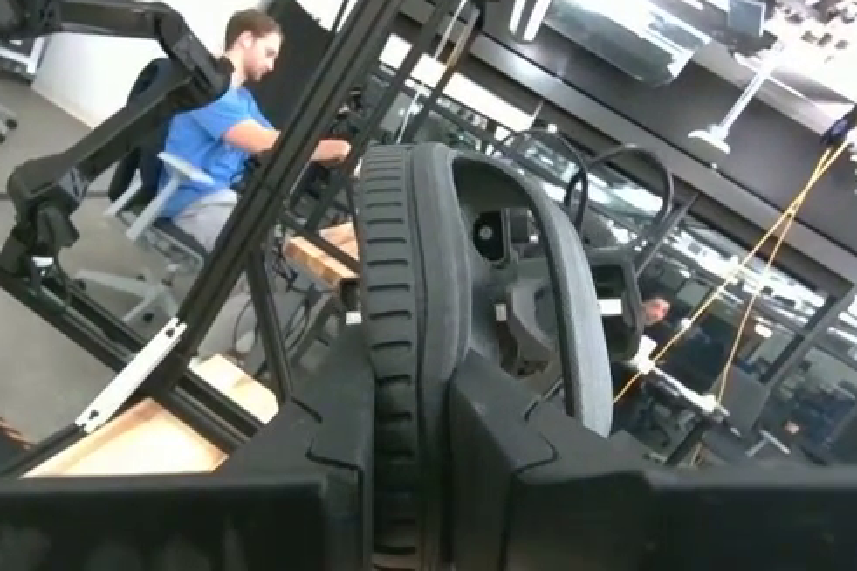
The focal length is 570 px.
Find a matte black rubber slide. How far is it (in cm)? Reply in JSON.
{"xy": [412, 254], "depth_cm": 10.1}
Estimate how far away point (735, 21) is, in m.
2.994
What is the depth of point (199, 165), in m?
2.191
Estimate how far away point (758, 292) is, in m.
4.338
